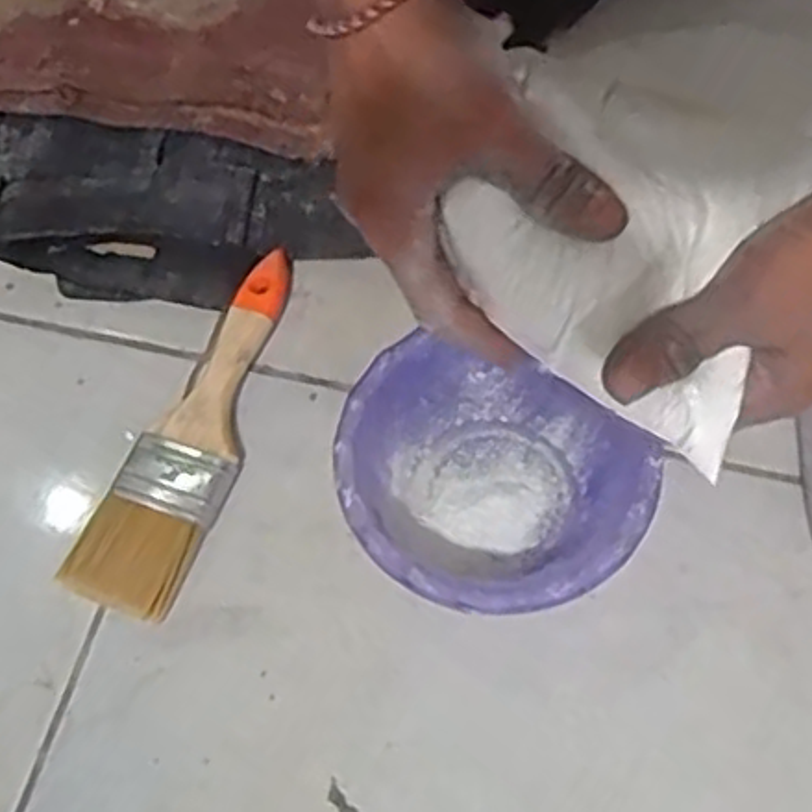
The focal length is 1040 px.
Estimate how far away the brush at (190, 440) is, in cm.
48.4
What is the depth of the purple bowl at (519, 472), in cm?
44.0
